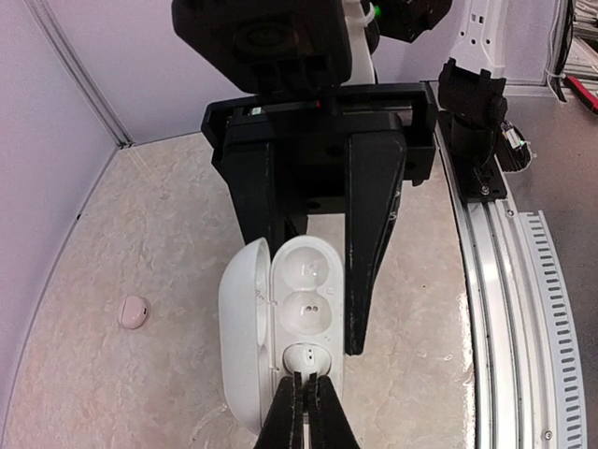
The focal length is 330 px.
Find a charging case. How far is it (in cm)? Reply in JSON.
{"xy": [281, 308], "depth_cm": 10.4}
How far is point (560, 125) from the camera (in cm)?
44.2
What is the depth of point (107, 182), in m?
0.65
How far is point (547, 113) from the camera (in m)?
0.46
